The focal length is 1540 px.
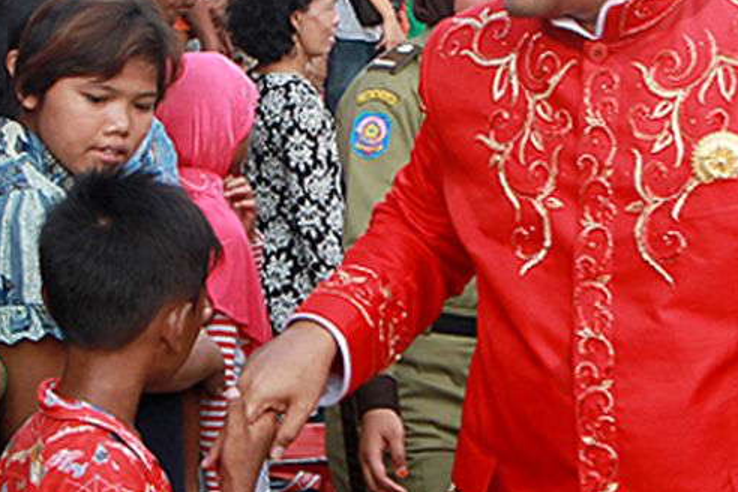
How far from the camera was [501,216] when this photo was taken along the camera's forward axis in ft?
8.80

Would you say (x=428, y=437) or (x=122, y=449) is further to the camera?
(x=428, y=437)

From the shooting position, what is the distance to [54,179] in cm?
351

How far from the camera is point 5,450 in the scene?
3116 millimetres

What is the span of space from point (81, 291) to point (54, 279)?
73 mm

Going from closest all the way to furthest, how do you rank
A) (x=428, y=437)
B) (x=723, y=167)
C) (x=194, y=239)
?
(x=723, y=167) → (x=194, y=239) → (x=428, y=437)

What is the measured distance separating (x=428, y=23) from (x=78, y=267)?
2225 millimetres

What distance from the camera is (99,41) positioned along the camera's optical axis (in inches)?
137

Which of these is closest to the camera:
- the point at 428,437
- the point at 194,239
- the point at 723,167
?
the point at 723,167

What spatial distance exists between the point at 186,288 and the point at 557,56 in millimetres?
901

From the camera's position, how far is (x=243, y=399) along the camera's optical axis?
2.64m

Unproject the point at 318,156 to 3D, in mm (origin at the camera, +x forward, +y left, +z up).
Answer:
(4592, 150, 266)

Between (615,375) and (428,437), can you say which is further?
(428,437)

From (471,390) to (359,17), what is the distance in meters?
4.98

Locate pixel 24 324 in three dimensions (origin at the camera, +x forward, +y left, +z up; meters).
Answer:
(3.21, 0.71, -0.16)

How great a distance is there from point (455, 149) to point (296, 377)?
50 cm

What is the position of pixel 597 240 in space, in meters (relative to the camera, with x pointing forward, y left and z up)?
(2.52, -0.37, 0.01)

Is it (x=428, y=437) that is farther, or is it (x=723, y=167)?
(x=428, y=437)

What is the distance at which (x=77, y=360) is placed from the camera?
3.01m

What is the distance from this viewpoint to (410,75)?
14.1 feet

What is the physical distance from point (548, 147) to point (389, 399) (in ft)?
4.50

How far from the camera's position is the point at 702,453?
8.09 ft

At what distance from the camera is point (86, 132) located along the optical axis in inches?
139
